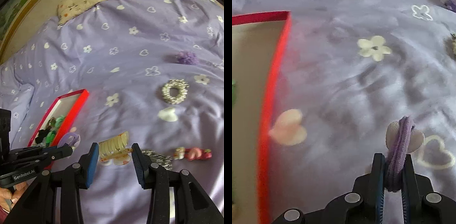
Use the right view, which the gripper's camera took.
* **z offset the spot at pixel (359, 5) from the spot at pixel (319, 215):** 0.205 m
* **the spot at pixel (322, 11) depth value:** 0.271 m
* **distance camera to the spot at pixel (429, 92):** 0.215 m
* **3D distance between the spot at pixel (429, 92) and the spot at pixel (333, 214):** 0.189 m
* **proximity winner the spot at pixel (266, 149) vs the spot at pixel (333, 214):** the spot at pixel (333, 214)
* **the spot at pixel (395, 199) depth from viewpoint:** 0.148 m
